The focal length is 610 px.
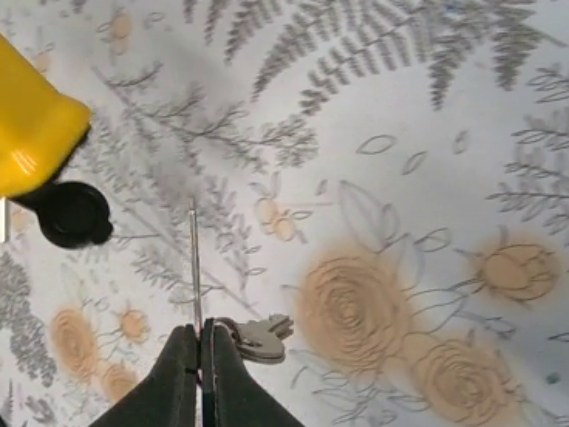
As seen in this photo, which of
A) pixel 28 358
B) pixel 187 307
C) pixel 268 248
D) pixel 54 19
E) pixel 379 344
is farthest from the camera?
pixel 28 358

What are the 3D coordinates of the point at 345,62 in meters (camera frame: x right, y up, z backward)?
(0.019, 0.047, -0.199)

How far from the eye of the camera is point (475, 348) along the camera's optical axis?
0.19 m

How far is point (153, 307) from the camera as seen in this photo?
268 mm

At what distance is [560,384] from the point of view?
17.3 cm

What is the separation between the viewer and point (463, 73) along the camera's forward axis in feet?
0.59

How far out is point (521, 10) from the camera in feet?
0.55

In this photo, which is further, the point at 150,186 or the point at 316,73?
the point at 150,186

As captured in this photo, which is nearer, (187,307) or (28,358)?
(187,307)

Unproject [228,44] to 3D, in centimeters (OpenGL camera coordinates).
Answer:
(-2.1, 6.1, -22.5)

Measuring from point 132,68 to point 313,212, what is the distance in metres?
0.10

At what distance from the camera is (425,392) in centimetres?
19.7

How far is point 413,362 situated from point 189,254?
10.1 cm

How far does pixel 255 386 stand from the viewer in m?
0.10

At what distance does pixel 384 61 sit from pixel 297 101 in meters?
0.03

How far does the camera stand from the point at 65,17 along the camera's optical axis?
10.90 inches

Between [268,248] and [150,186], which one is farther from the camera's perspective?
[150,186]

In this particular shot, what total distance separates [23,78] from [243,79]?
9.5 centimetres

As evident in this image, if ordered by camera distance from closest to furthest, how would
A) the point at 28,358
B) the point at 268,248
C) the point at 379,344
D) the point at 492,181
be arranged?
the point at 492,181
the point at 379,344
the point at 268,248
the point at 28,358

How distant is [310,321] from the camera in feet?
0.72

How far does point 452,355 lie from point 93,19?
202 millimetres

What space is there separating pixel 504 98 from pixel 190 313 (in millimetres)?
147

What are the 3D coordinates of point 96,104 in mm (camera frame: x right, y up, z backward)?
(-86, 50, -273)
